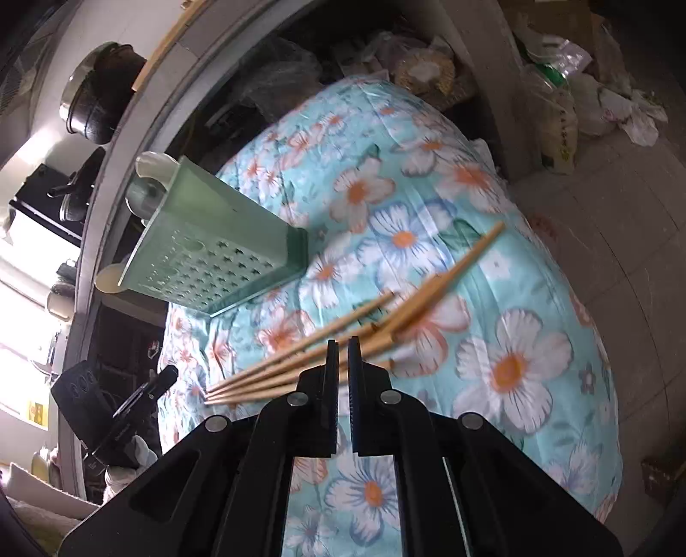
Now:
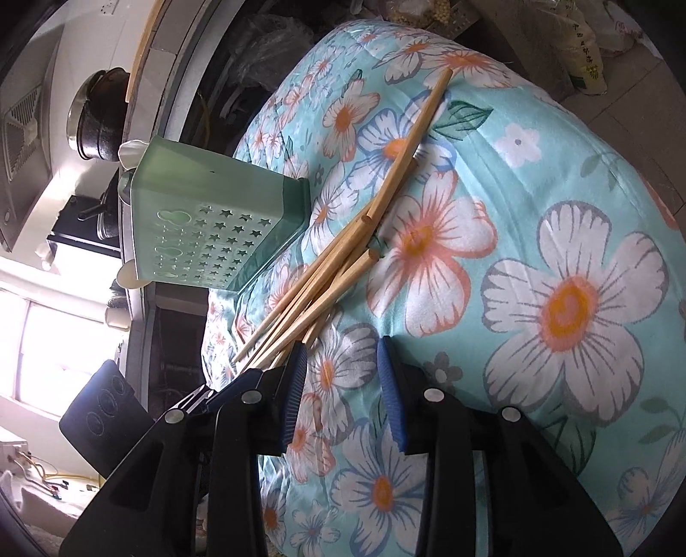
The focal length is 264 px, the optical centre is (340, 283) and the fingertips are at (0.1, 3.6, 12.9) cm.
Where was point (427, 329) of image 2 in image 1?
[411, 373]
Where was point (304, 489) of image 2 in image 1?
[296, 497]
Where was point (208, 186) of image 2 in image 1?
[228, 222]
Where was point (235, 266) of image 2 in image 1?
[221, 293]
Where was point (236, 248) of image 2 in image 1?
[231, 280]
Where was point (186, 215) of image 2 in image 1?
[201, 244]
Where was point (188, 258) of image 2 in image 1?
[180, 279]
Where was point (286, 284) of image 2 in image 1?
[282, 324]
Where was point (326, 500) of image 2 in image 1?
[319, 504]
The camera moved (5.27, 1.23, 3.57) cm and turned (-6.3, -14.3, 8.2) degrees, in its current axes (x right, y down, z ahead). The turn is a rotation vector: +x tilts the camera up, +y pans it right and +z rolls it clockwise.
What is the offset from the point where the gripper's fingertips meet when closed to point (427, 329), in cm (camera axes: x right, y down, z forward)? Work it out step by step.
Match in image 1: (411, 373)
Lens distortion: too large to triangulate
Estimated depth ~ 9.9 cm
Right of the camera ~ 3.4 cm
Down from the camera ~ 1.8 cm
From the fingertips = (right, down, depth) - fingertips = (3.4, 1.8, 9.9) - (0.1, 3.6, 12.9) = (3.3, -1.8, -3.0) cm
Would closing now pinch that exact spot? no
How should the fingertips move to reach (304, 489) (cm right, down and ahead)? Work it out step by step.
Match in image 1: (296, 497)
Lens distortion: noticeable, but triangulation still works here
Without the rotation = (296, 497) rotated by (6.3, 14.3, -8.2) degrees = (390, 453)
Shift in x = 390 - 304 = 86 px
Pixels from centre = 390 - 340 = 50 px
Depth = (focal length * move right - pixels from centre * move ahead) / shift = (264 * 5.27 - 50 * 3.57) / 86 = (1391.28 - 178.5) / 86 = 1212.78 / 86 = 14.1 cm
Right of the camera ~ -2.5 cm
Down from the camera ~ 14.3 cm
From the fingertips = (right, down, depth) - fingertips = (-2.5, 14.3, 14.1) - (0.1, 3.6, 12.9) = (-2.6, 10.7, 1.2) cm
Would closing now pinch that exact spot? no
